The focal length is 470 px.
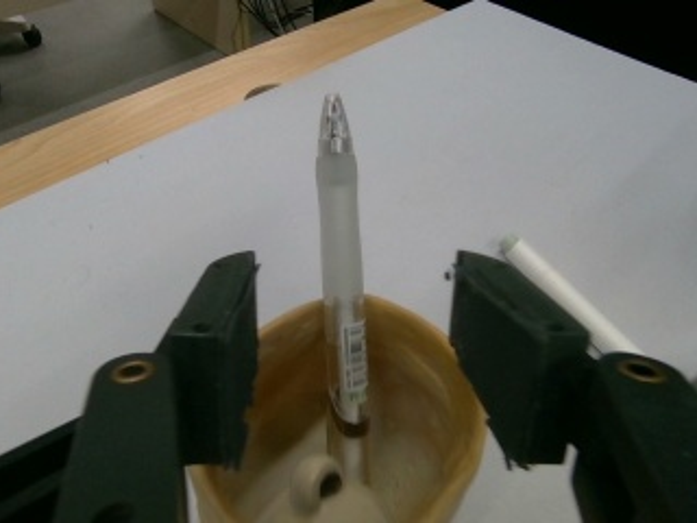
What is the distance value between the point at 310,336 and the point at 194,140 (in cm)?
21.6

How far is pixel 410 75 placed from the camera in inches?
15.08

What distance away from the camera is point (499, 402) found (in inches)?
3.34

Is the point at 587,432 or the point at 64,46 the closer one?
the point at 587,432

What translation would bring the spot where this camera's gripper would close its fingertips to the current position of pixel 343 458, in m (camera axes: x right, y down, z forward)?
(-0.001, 0.051, 0.027)

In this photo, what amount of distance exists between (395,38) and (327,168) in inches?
13.58

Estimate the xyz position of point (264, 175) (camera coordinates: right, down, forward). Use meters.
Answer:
(-0.053, -0.054, 0.293)

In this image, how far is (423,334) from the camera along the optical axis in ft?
0.452

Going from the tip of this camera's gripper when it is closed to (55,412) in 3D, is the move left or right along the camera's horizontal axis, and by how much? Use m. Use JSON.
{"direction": "left", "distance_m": 0.123}

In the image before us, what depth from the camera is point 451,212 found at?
28.3 cm

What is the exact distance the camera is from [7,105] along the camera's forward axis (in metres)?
1.349

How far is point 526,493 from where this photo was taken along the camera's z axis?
0.611ft

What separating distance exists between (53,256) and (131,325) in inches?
2.66

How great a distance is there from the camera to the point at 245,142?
1.022 feet

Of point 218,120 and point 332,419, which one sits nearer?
point 332,419

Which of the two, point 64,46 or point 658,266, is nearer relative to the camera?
point 658,266

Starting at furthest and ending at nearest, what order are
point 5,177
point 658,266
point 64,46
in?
1. point 64,46
2. point 5,177
3. point 658,266

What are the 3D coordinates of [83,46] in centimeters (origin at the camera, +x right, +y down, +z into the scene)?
(-94.5, -76.8, 159.9)

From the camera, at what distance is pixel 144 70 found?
152.1 centimetres

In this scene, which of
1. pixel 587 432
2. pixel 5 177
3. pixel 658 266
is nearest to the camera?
pixel 587 432

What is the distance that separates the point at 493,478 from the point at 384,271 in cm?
10.8

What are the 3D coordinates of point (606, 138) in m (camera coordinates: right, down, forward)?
(0.177, -0.085, 0.342)

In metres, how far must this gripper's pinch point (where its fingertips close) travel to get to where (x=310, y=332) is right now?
0.034

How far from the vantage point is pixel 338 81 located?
36.9 centimetres

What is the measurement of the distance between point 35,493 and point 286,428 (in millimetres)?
100

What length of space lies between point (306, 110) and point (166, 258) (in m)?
0.159

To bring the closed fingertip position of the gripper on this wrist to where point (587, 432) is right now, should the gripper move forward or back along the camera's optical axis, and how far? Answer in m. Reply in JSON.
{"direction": "back", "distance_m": 0.043}
